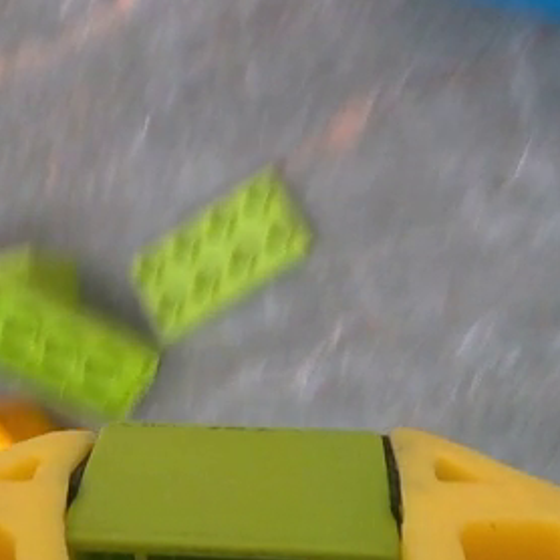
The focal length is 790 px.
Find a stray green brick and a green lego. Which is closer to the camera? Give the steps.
Stray green brick: at (248, 236), depth: about 28.0 cm
Green lego: at (230, 546), depth: about 6.7 cm
Comparison: 6.7 < 28.0
Closer: green lego
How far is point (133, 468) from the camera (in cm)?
7.9
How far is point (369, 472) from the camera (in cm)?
7.9
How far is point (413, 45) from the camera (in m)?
0.283
